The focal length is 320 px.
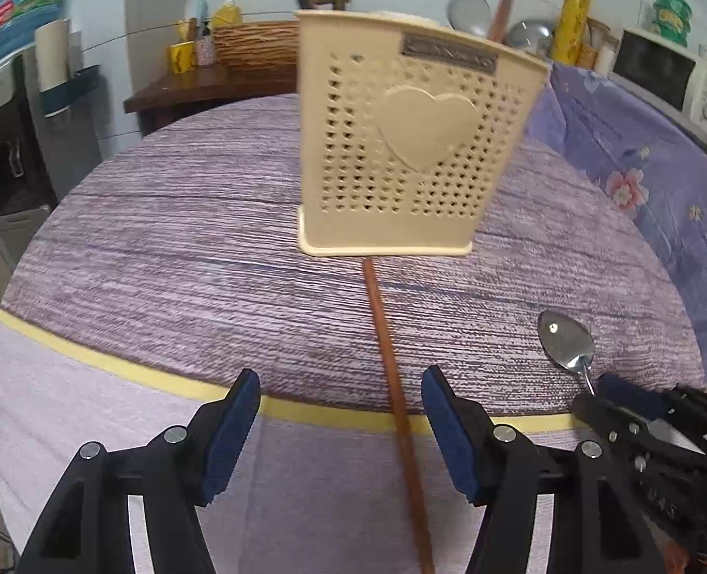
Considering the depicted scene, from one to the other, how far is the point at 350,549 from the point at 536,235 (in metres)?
0.291

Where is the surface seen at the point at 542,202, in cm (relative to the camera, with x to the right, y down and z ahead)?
(22.3, -9.9, 31.7)

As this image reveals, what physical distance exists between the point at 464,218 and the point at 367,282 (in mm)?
82

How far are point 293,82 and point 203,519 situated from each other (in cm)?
73.8

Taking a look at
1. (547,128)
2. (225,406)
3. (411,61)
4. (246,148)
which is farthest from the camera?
(547,128)

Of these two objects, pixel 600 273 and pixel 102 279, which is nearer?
pixel 102 279

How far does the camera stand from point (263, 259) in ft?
0.678

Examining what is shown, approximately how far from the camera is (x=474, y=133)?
0.154 m

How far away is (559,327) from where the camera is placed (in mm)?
195

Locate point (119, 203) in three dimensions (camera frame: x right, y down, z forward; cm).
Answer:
(-22.6, -8.2, 23.8)

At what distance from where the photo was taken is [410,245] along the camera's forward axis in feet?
0.728

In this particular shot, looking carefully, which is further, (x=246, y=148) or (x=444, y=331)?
(x=246, y=148)

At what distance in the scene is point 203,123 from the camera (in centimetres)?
37.1

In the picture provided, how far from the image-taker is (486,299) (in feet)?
0.674

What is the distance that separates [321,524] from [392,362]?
9.0 centimetres

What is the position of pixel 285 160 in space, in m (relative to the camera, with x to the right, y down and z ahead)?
(-0.069, -0.129, 0.302)

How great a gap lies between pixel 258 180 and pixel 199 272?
120 millimetres

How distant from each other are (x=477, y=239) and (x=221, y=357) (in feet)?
0.692

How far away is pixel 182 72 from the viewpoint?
0.715m

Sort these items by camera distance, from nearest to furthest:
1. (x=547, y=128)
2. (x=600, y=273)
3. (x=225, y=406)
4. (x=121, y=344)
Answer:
1. (x=225, y=406)
2. (x=121, y=344)
3. (x=600, y=273)
4. (x=547, y=128)

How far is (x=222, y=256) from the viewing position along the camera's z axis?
0.672ft

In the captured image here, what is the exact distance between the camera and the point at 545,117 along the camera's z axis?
0.648 metres

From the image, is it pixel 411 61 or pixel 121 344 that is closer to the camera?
pixel 411 61
